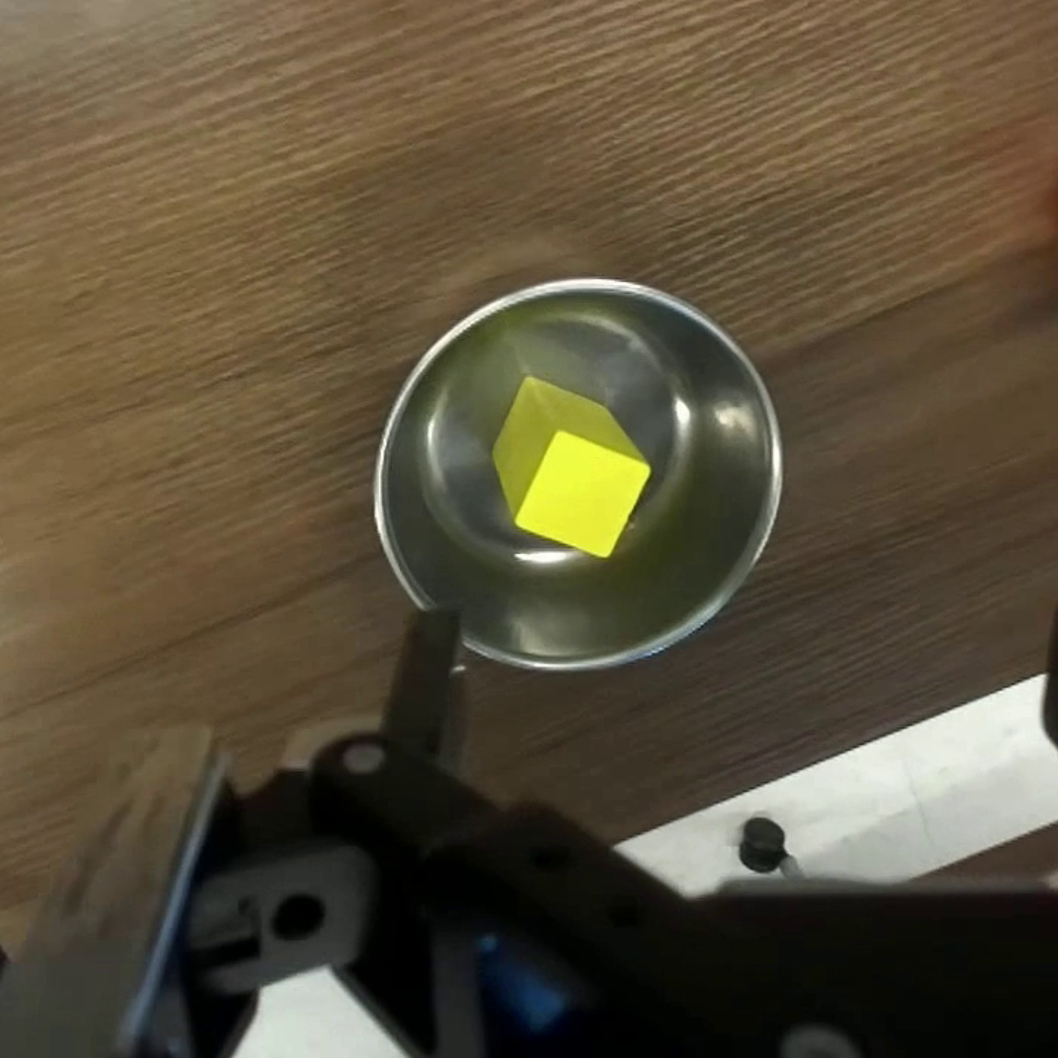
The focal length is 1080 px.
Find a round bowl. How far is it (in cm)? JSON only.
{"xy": [563, 607], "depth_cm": 36.9}
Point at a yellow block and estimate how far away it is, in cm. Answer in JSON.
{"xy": [570, 465], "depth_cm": 29.5}
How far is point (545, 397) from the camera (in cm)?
32.8
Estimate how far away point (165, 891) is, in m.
0.093
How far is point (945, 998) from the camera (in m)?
0.084
